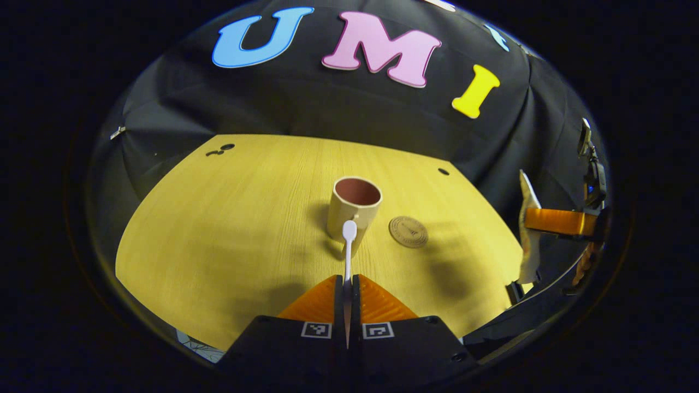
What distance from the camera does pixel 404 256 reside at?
0.963 feet

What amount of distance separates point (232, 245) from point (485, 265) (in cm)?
52.5

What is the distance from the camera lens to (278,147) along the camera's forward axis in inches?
20.84

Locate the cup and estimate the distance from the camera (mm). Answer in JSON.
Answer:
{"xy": [354, 210], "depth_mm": 231}

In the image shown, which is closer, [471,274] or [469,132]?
[471,274]

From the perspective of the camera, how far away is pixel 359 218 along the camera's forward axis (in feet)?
0.78

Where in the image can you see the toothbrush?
(348, 248)

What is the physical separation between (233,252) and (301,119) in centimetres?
53.6

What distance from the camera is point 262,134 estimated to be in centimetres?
58.3

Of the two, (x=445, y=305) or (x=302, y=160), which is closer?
(x=445, y=305)

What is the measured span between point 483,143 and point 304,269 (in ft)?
2.95

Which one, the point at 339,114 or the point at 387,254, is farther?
the point at 339,114

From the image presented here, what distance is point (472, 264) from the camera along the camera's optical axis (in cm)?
29.3

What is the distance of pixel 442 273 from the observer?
0.27 m

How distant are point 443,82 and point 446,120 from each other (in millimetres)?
184

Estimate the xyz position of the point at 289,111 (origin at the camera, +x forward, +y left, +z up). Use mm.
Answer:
(517, 210, 365)

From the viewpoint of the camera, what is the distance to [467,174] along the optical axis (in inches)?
29.36

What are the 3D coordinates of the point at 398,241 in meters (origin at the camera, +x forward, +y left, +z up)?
(0.317, -0.096, -0.086)

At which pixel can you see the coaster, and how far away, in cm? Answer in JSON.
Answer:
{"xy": [408, 232], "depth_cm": 34.1}

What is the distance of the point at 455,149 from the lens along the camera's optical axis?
0.65 metres
